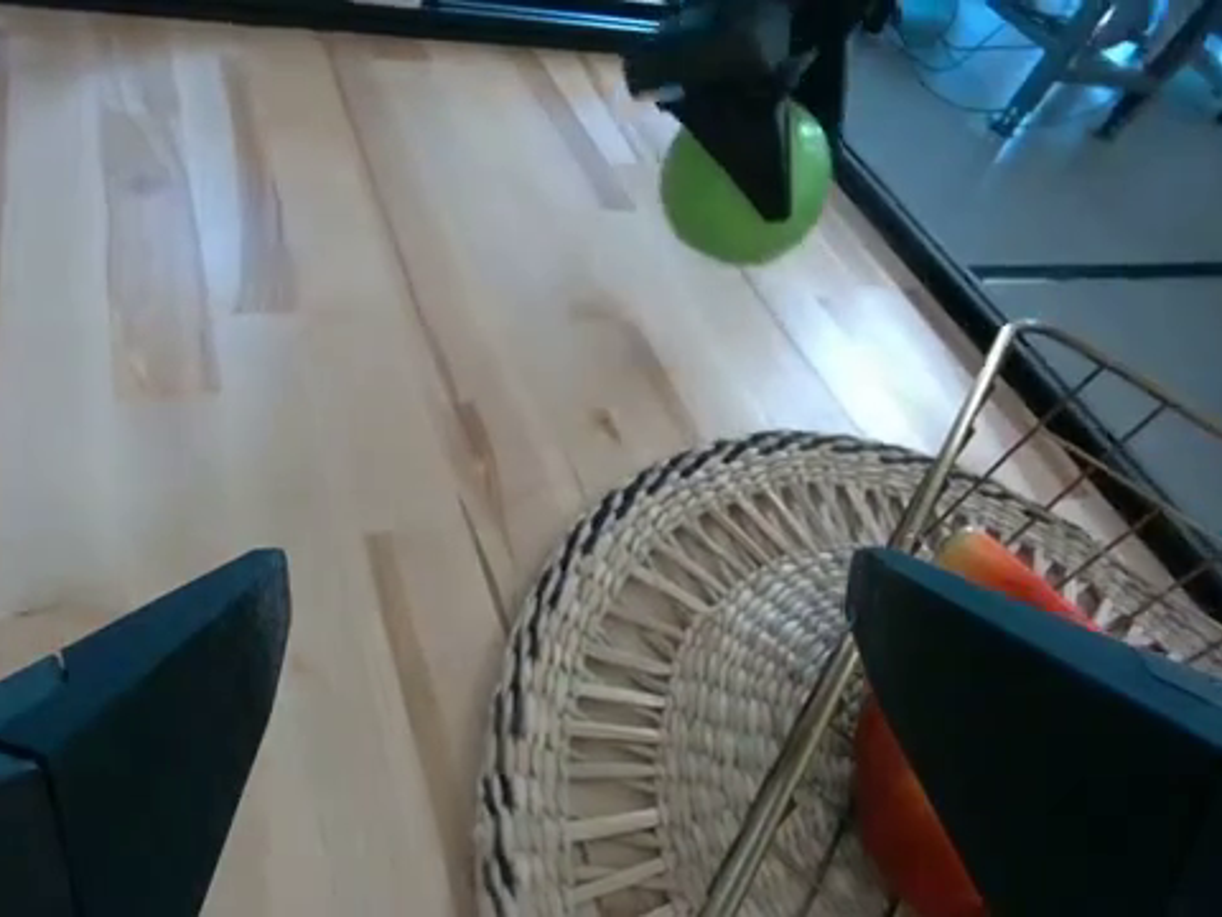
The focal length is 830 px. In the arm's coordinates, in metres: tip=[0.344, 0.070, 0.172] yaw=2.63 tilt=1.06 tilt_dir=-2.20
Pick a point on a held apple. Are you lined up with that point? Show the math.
Held apple: pixel (744, 187)
Where the gripper would land, going straight down: (424, 900)
Offset right in the picture ≈ 0.110 m
Offset up in the picture ≈ 0.269 m
Picture right, in the arm's axes = (cos(yaw), sin(yaw)) = (cos(2.63), sin(2.63)) = (-0.872, 0.490)
Picture up, in the arm's axes = (-sin(yaw), cos(yaw)) = (-0.490, -0.872)
Move = offset right × picture right + offset up × picture up = 0.110 × (-0.872, 0.490) + 0.269 × (-0.490, -0.872) = (-0.228, -0.181) m
New position = tip + move = (0.344, 0.070) + (-0.228, -0.181) = (0.116, -0.111) m
Length of the move = √((-0.228)² + (-0.181)²) = 0.291 m
Lined up (within 0.02 m)? 0.291 ≥ 0.02, so no
